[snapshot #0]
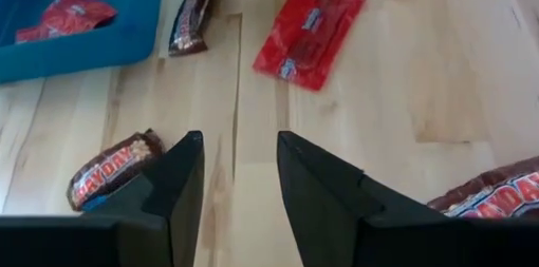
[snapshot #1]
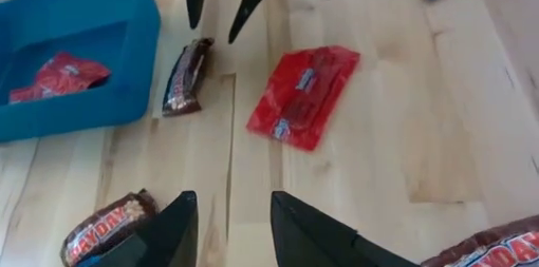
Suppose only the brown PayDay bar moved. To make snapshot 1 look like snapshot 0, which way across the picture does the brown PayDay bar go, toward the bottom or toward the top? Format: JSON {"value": "toward the top"}
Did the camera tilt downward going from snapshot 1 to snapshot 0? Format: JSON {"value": "yes"}
